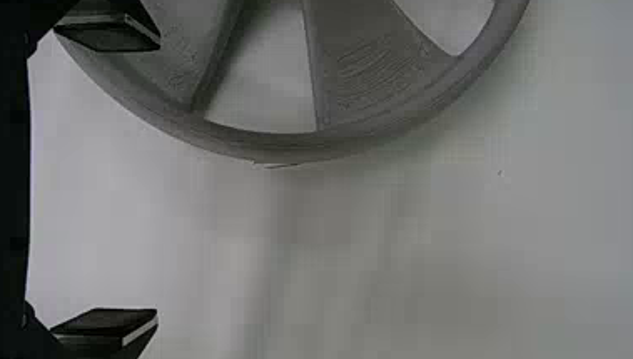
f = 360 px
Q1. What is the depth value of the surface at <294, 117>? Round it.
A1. 0.24 metres.

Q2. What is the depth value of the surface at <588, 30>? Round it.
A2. 0.24 metres.

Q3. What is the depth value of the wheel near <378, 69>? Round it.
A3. 0.22 metres.

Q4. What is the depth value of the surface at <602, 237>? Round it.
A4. 0.23 metres.

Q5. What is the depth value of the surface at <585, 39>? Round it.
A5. 0.24 metres.

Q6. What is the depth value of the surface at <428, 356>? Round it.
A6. 0.24 metres.

